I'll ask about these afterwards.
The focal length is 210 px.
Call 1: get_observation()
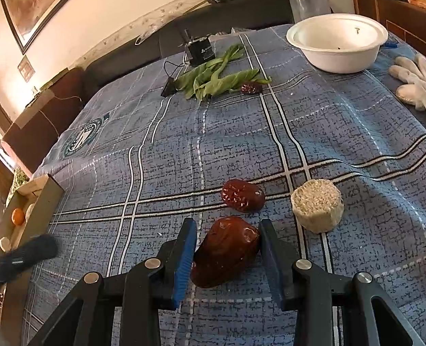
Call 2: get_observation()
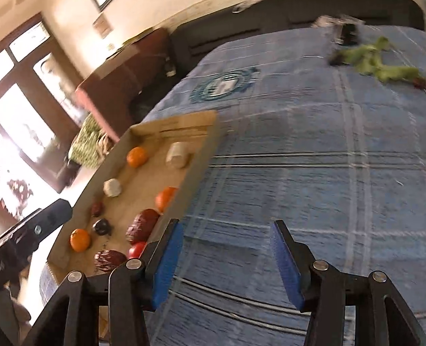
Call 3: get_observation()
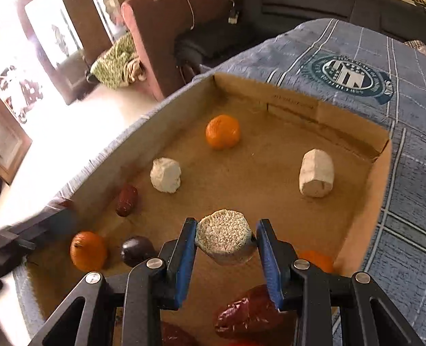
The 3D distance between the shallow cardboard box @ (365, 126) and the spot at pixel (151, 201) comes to 8 in.
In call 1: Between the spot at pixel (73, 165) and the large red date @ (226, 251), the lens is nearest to the large red date @ (226, 251).
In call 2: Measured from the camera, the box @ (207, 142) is 10 in away.
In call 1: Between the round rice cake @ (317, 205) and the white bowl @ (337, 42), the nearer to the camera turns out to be the round rice cake.
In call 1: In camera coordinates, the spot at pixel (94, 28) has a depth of 48 in.
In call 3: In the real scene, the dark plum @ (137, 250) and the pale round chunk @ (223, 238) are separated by 3 in, point to point.
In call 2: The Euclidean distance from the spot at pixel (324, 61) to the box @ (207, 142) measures 11 in.
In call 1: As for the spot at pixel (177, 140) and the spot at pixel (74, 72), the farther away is the spot at pixel (74, 72).
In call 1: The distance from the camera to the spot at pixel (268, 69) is 11 in.
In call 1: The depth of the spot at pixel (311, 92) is 8 in.
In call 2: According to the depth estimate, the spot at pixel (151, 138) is 15 in from the camera.
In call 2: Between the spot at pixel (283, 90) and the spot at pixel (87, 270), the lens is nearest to the spot at pixel (87, 270).
